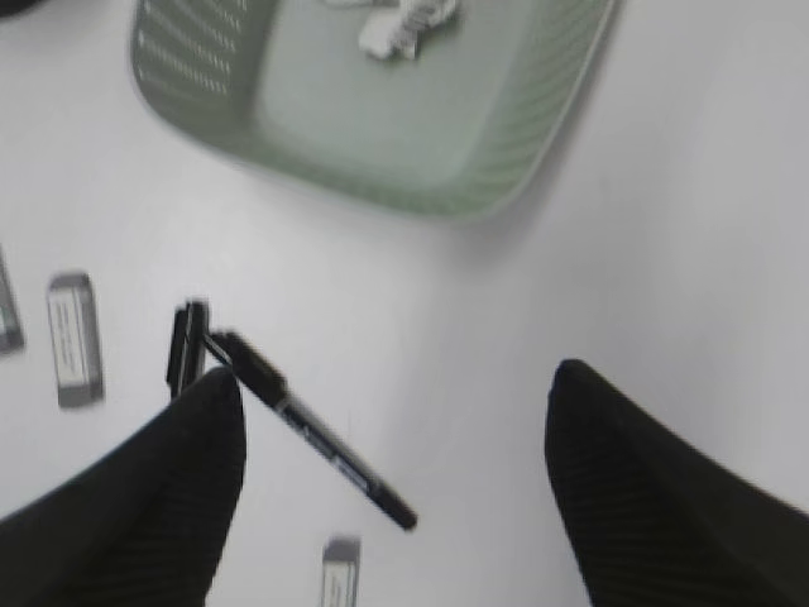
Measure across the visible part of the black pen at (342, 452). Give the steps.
Real size ≈ 13.6 cm
Endpoints: (211, 332), (416, 520)
Size in pixels = √((416 - 211)² + (520 - 332)²) = 278 px
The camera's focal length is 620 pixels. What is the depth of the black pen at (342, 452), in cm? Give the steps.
Distance = focal length × real size / size in pixels = 620 × 13.6 / 278 = 30.3 cm
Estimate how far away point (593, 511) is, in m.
0.100
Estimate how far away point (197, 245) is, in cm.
29.6
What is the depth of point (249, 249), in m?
0.298
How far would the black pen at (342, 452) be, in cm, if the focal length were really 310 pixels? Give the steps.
Distance = focal length × real size / size in pixels = 310 × 13.6 / 278 = 15.2 cm
